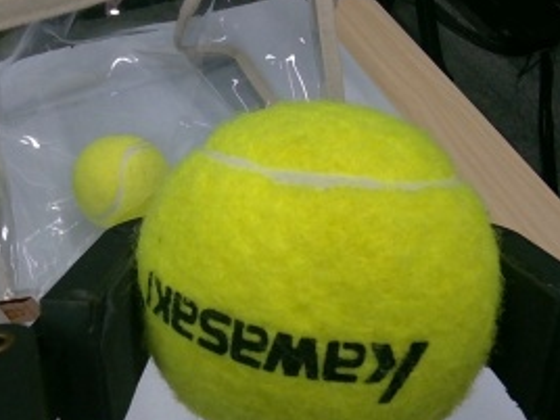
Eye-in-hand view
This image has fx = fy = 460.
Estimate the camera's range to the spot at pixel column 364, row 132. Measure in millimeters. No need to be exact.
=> 75 millimeters
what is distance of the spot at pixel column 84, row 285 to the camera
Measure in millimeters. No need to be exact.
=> 71 millimeters
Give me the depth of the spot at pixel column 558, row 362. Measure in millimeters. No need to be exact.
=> 71 millimeters
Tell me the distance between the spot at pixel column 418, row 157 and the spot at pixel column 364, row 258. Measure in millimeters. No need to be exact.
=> 21 millimeters
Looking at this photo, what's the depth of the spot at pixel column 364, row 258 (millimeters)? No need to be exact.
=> 63 millimeters
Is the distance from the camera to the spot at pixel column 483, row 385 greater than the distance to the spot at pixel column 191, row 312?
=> yes
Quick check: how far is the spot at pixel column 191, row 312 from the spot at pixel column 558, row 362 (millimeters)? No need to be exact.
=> 58 millimeters
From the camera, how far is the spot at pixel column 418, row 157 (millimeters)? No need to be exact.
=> 74 millimeters
